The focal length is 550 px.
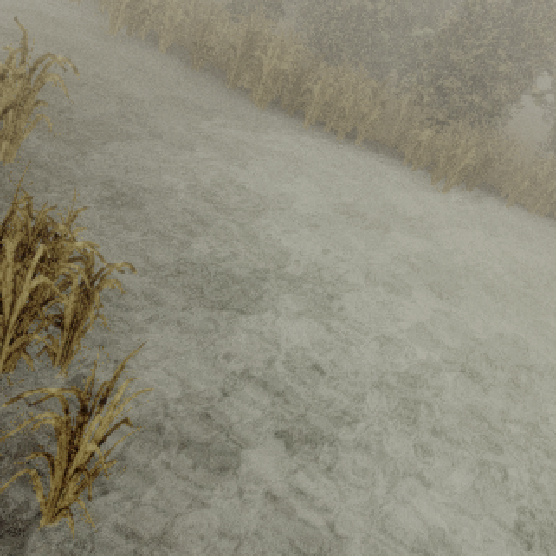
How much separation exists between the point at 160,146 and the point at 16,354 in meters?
6.48

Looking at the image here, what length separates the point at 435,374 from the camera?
7.78 m

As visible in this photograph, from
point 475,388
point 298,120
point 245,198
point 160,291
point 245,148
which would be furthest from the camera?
point 298,120

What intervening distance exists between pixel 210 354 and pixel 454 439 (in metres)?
3.13

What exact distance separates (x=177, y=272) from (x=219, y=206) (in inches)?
90.7

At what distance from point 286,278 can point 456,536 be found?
413 cm

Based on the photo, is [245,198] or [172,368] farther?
[245,198]

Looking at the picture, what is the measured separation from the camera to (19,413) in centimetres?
502

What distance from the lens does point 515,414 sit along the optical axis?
7700 millimetres

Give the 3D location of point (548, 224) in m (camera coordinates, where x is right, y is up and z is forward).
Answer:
(8.86, 1.78, 17.08)

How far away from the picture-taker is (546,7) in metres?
15.1

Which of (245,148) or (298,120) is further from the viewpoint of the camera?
(298,120)

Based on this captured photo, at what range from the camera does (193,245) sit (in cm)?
817

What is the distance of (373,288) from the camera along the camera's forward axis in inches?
361

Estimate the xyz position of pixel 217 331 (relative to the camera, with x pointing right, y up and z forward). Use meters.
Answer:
(-0.67, -0.59, 6.80)

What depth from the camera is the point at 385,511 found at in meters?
5.53

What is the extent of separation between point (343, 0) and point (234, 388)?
59.2 feet

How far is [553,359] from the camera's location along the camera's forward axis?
954cm

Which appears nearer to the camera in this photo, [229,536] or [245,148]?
[229,536]

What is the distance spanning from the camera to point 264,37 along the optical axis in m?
15.1

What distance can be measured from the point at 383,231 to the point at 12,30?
954 cm

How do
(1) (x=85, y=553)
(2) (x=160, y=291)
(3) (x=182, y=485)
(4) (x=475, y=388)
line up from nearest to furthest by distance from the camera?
1. (1) (x=85, y=553)
2. (3) (x=182, y=485)
3. (2) (x=160, y=291)
4. (4) (x=475, y=388)

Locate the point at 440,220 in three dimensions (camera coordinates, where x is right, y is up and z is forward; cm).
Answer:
(411, 147, 1340)
